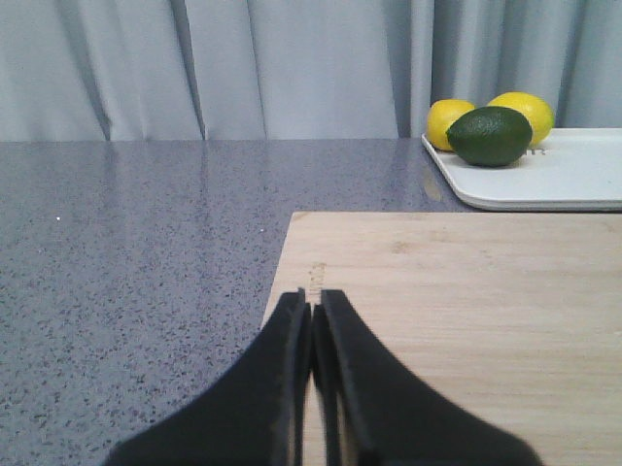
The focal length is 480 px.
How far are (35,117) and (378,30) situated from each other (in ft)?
1.636

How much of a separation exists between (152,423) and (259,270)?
139mm

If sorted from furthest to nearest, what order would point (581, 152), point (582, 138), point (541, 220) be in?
point (582, 138) → point (581, 152) → point (541, 220)

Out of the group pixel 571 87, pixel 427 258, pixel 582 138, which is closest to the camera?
pixel 427 258

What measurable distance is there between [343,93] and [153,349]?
0.493 meters

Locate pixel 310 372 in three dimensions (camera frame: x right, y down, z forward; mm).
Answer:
(0, 37, 109)

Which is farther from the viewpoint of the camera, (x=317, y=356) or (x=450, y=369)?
(x=450, y=369)

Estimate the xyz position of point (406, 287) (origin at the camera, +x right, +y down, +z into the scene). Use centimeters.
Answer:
(5.5, 4.5, 27.8)

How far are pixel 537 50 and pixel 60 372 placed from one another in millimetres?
664

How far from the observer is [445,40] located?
2.194 feet

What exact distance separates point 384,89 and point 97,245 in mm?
438

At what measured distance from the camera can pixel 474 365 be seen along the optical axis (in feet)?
0.714

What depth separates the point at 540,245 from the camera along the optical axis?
326 millimetres

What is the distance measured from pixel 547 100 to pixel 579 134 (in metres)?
0.064

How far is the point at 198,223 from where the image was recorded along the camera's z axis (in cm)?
41.5

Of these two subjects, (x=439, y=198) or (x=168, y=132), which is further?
(x=168, y=132)

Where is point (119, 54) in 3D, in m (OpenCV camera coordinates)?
(-0.261, -0.212, 0.650)

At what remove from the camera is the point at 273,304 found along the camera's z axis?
0.266 m

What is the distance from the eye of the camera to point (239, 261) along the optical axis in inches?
13.71

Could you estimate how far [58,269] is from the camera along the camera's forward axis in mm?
344

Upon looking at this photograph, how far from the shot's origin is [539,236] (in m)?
0.339

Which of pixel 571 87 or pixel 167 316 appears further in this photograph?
pixel 571 87

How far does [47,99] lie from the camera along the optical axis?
67.8cm
